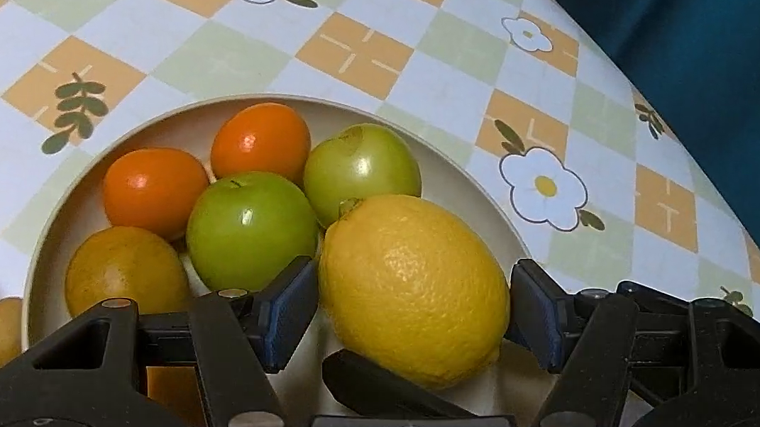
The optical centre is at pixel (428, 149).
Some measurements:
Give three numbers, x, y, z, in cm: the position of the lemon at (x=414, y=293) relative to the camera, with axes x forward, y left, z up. (13.8, -0.1, -4.0)
